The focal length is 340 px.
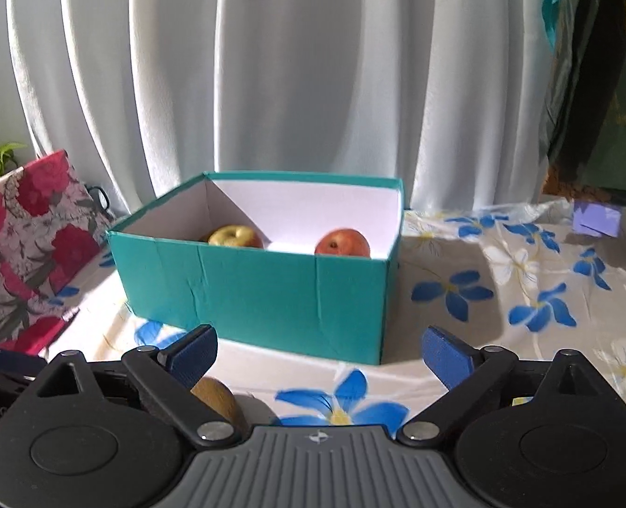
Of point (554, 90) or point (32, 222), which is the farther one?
point (32, 222)

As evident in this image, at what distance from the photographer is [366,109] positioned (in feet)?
1.728

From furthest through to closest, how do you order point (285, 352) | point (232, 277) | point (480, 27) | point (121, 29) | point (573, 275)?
point (121, 29), point (480, 27), point (573, 275), point (285, 352), point (232, 277)

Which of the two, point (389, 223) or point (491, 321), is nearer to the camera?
point (491, 321)

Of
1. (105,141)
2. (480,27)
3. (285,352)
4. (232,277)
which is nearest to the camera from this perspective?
(232,277)

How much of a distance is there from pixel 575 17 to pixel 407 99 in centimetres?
31.5

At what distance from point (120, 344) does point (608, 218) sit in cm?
60.9

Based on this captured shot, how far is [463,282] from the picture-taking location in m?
0.401

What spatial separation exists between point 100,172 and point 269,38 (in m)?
0.430

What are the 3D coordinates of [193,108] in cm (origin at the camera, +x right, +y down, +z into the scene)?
(-19.8, -23.9, 51.9)

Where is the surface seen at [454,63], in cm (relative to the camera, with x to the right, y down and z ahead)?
(22.1, -29.8, 45.7)

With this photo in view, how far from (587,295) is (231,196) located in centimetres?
50.9

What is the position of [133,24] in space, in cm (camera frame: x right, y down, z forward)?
(-29.0, -36.5, 41.6)

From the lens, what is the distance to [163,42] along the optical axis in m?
0.448

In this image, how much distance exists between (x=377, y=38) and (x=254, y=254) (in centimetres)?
41.0

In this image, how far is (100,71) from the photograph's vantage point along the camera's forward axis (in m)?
0.478

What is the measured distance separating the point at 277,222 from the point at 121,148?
1.170 feet

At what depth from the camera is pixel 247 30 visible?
44.3 cm

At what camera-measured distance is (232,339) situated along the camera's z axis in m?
0.333

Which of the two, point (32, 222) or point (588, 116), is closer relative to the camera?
point (588, 116)

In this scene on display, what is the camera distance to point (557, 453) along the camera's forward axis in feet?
0.138

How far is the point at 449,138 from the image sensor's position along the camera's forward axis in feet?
1.714

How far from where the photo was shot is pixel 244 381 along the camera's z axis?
290 mm
